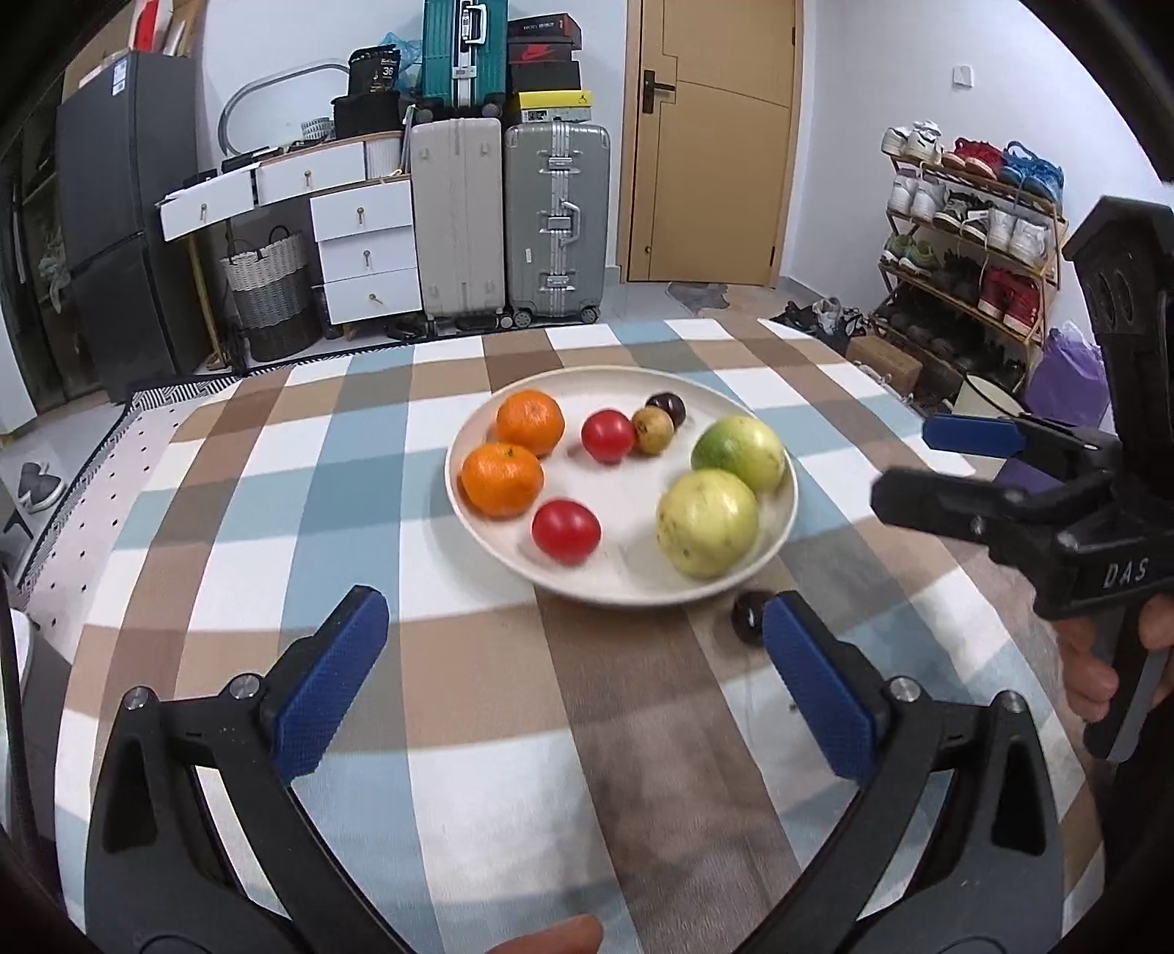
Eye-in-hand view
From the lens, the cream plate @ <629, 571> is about 24 cm away.
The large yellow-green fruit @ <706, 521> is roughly 5 cm across.
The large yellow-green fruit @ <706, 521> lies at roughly 21 cm from the camera.
